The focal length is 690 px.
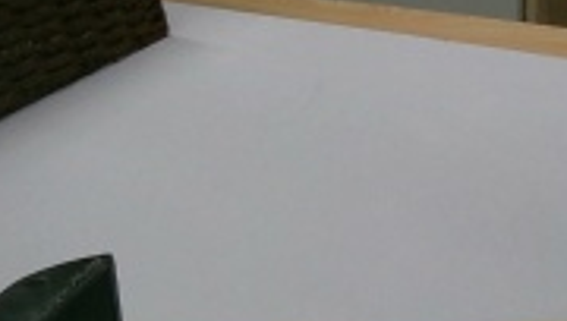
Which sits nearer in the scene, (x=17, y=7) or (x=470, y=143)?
(x=470, y=143)

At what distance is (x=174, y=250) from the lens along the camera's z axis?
349 mm

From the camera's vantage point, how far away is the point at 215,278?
32.4cm

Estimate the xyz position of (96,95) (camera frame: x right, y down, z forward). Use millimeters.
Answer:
(-133, -45, 530)

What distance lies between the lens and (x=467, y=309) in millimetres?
273

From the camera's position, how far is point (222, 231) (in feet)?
1.167

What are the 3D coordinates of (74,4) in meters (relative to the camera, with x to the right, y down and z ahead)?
(-0.149, -0.111, 0.540)

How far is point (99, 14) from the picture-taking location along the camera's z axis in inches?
21.92

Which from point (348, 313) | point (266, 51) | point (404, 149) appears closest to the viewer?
point (348, 313)

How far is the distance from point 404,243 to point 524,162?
0.294 feet

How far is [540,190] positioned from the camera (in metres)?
0.331

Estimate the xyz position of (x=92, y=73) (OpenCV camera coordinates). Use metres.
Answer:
(-0.144, -0.065, 0.565)

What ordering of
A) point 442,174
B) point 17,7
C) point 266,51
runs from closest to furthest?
point 442,174
point 17,7
point 266,51

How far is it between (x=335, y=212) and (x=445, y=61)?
180mm

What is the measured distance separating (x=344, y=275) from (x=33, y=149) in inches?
10.09

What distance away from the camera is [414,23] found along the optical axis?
58.5 centimetres

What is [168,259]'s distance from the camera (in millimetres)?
344

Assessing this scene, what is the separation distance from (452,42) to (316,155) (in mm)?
167

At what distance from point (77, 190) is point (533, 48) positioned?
1.091 ft

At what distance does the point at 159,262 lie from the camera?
0.344 m

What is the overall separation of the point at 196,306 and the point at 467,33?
34.7cm

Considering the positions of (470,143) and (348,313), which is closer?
(348,313)

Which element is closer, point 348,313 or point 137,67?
point 348,313
